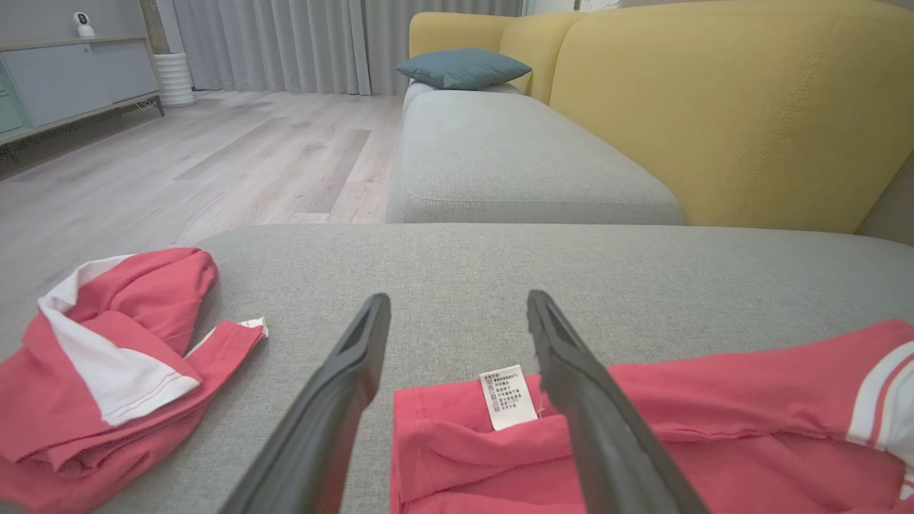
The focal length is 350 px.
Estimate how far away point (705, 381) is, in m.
0.213
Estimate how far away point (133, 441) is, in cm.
17.3
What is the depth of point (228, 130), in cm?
210.7
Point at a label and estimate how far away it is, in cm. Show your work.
Position in the image: (508, 397)
Edge pixels: (486, 403), (528, 390)
Apparent size = √((528 - 486)² + (403 - 390)²) = 44 px
True size ≈ 2.5 cm
Distance from the camera = focal length × true size / apparent size = 350 × 2.5 / 44 = 19.9 cm
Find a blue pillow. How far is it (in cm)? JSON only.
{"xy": [463, 68], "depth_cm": 152.4}
